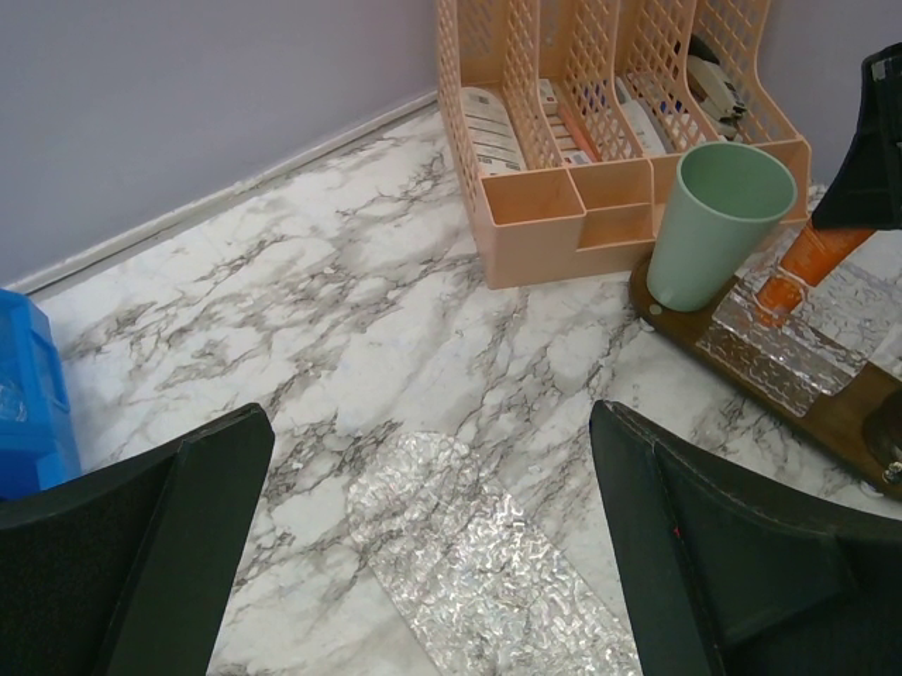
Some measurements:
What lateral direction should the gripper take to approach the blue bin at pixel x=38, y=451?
left
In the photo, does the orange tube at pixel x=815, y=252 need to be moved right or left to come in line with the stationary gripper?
left
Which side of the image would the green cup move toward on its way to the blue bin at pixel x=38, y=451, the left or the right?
left
